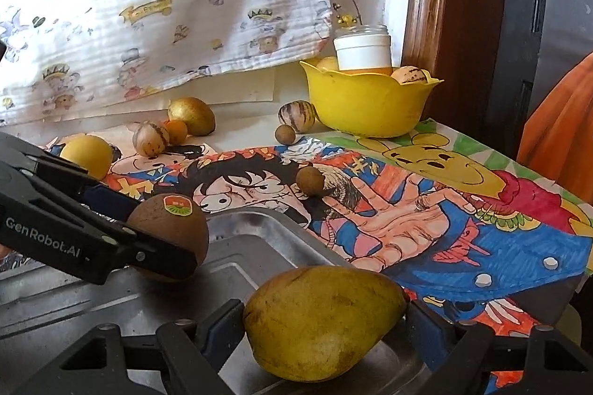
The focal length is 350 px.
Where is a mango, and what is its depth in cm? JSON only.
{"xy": [312, 321], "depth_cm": 12.1}
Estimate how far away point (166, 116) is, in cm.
48.5
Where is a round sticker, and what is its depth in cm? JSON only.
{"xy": [176, 204], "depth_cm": 20.8}
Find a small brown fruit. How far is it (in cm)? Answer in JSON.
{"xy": [151, 138], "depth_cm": 38.1}
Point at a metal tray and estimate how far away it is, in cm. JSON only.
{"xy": [33, 310], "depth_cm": 16.8}
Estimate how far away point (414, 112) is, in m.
0.482
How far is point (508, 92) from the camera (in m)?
0.673
